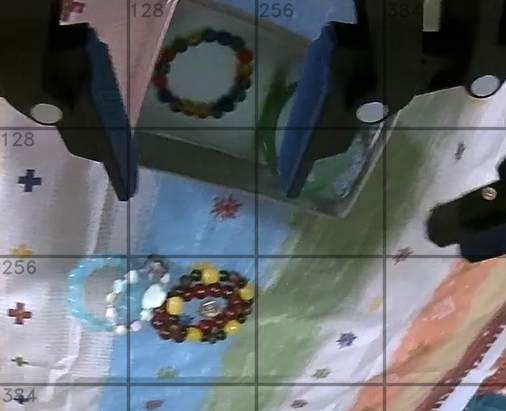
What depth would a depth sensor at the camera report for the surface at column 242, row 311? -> 34.5 cm
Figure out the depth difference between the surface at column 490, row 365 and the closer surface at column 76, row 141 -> 49.2 cm
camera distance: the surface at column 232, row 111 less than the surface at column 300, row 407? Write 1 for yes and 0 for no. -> 1
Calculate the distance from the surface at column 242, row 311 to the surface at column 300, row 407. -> 19.9 cm
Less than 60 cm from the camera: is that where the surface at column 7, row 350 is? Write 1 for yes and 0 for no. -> 1
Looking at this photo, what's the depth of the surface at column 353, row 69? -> 7.2 cm
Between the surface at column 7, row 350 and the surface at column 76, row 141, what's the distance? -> 28.4 cm
